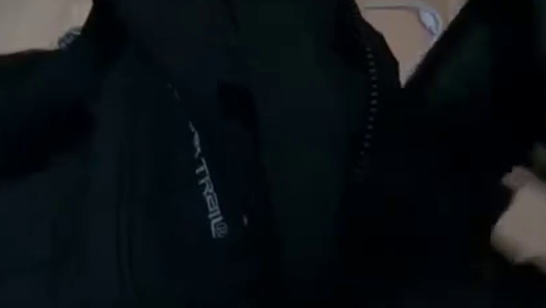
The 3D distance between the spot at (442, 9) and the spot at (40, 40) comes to 41.7 centimetres.
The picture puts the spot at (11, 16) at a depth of 44.7 centimetres.
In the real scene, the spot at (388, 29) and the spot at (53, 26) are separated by 34.5 centimetres, point to point.
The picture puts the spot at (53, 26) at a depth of 44.1 centimetres.
